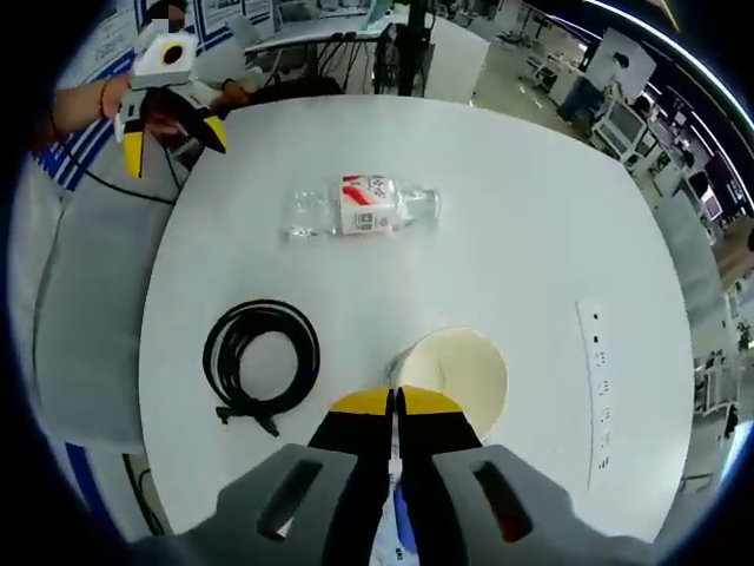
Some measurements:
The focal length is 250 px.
In inches, what is the displacement from the camera's optical center to the paper cup? Use the axes x forward, y left, z up.
(4.8, -1.3, -1.8)
In inches, what is the displacement from the camera's optical center to the bottle? Use the axes x forward, y left, z up.
(8.8, 0.8, 2.6)
how far is the power strip from the camera along each axis (x forward, y left, z up)? give three numbers in inches.
(10.1, -11.1, -2.8)
